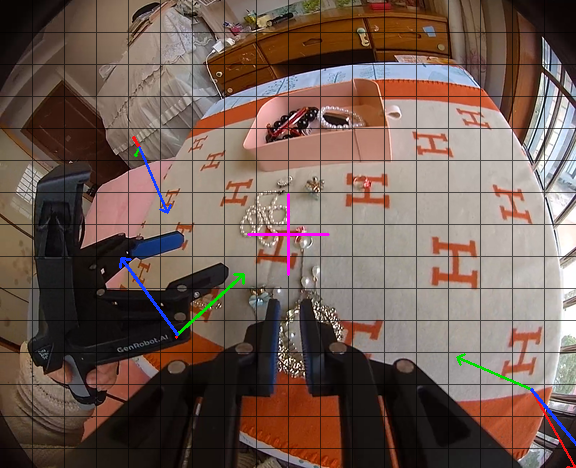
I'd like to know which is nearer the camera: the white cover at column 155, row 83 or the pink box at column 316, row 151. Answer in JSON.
{"estimate": "pink box"}
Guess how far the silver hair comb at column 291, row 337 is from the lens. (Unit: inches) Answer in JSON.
{"estimate_in": 7.3}
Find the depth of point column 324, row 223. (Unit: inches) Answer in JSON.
{"estimate_in": 8.6}
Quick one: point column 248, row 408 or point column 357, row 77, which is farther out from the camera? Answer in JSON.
{"estimate": "point column 357, row 77"}
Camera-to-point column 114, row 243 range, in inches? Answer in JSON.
{"estimate_in": 6.4}
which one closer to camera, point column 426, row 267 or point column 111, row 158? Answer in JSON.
{"estimate": "point column 426, row 267"}
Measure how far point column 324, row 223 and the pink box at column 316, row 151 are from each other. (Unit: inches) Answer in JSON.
{"estimate_in": 3.4}
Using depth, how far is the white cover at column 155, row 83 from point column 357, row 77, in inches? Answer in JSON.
{"estimate_in": 52.5}
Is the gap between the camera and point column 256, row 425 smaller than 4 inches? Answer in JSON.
{"estimate": false}
